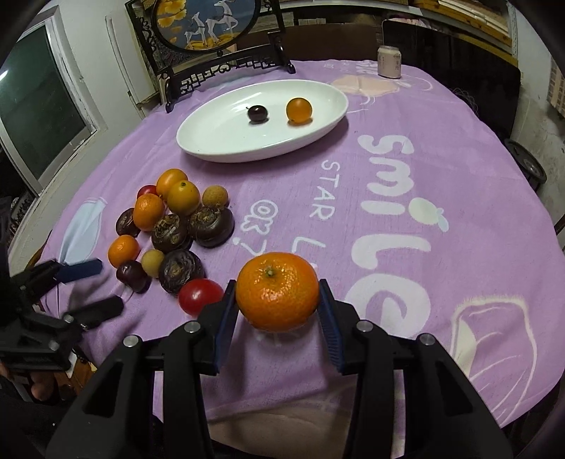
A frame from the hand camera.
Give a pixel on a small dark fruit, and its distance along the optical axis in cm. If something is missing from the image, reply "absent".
x=257, y=113, 28.4 cm
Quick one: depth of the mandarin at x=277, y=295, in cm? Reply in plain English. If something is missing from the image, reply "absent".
It's about 9.6 cm away.
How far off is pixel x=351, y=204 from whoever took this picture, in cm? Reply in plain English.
18.7 cm, roughly.
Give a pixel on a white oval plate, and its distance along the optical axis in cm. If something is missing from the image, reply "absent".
x=212, y=141, 28.9 cm
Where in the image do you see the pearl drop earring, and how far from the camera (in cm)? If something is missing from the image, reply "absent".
absent
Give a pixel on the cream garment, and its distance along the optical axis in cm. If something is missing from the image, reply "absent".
absent
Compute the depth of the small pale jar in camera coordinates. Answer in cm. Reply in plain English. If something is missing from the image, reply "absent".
Roughly 36.8 cm.
